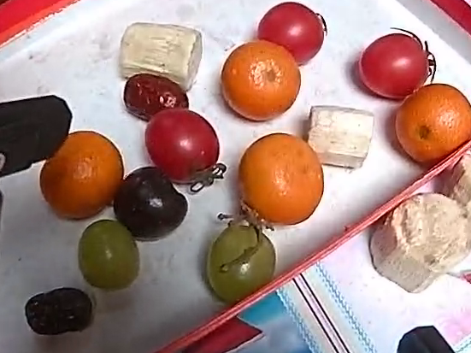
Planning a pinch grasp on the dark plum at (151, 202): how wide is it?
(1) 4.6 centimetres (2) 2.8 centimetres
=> (2) 2.8 centimetres
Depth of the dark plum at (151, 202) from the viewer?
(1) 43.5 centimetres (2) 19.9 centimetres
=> (2) 19.9 centimetres
